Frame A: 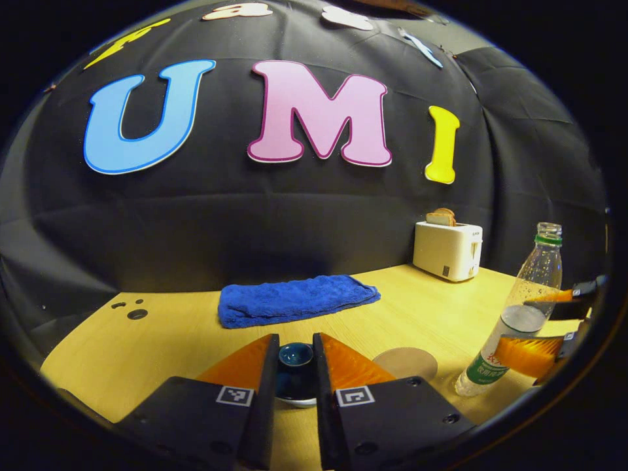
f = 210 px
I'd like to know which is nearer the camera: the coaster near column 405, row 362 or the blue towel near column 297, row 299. The coaster, it seems.
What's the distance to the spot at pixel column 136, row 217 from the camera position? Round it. The spot at pixel column 136, row 217 sits about 32 cm away.
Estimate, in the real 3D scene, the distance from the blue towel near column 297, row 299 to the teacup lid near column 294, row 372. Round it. Close to 31 cm.
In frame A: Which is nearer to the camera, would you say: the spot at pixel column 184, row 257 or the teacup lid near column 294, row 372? That would be the teacup lid near column 294, row 372.
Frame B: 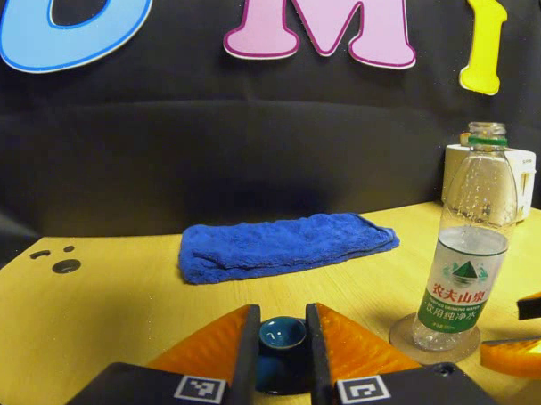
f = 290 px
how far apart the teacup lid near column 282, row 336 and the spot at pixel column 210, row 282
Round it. Around 26 cm, point to point.
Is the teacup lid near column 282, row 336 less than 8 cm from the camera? no
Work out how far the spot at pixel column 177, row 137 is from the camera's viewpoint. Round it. Around 40 cm.
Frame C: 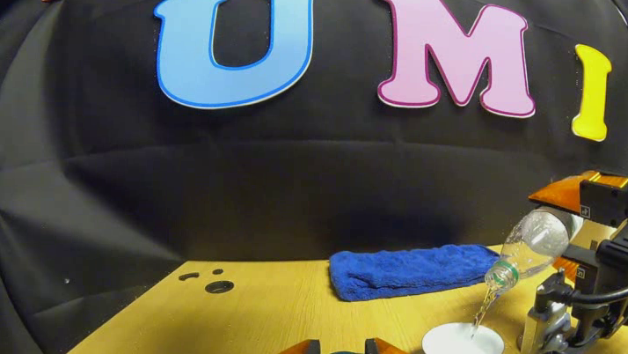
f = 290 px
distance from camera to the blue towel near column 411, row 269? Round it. That's 43 cm.
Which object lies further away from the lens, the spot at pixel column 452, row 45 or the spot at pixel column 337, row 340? That's the spot at pixel column 452, row 45.
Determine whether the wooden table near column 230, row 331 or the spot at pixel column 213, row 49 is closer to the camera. It looks like the wooden table near column 230, row 331 is nearer.
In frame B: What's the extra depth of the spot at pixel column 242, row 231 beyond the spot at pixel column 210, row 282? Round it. The gap is 10 cm.
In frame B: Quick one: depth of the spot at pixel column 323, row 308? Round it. Maybe 14 cm.
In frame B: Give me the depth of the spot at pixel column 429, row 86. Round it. The camera is 44 cm from the spot at pixel column 429, row 86.
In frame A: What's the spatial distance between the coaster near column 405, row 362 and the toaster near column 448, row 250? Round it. 36 cm or so.
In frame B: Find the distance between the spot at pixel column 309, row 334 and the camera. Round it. Looks like 12 cm.
